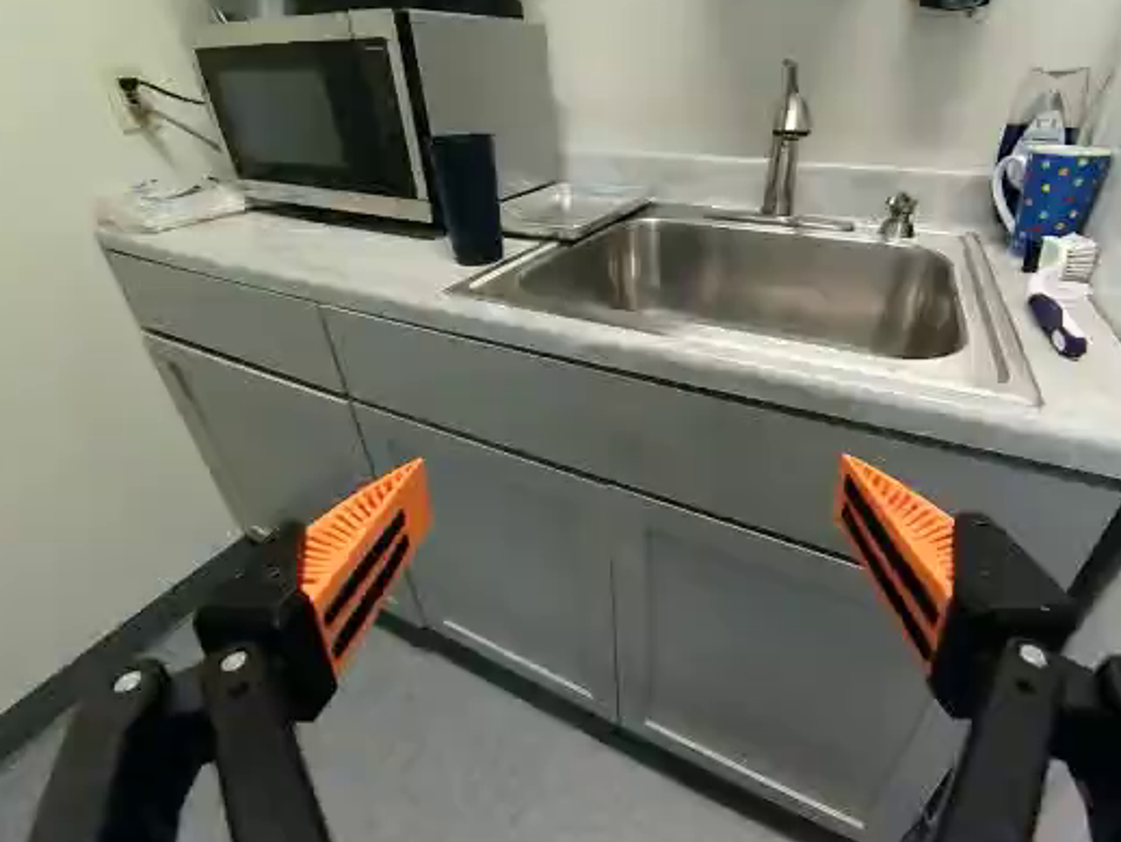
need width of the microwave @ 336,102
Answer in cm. approx. 27.9 centimeters
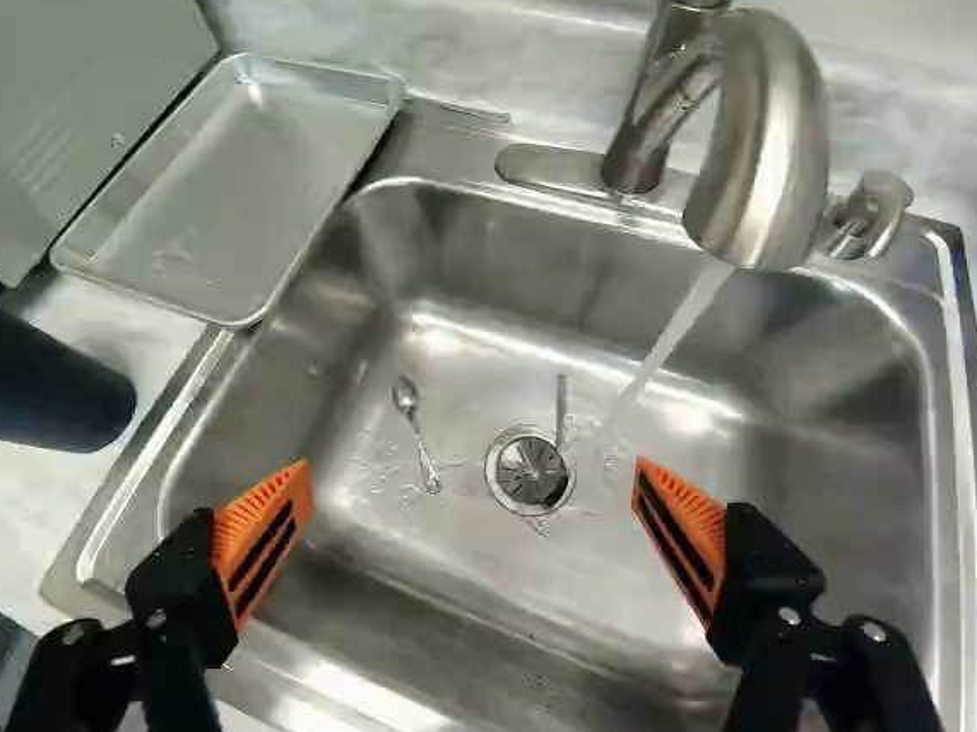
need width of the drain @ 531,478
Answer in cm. approx. 9.6 centimeters
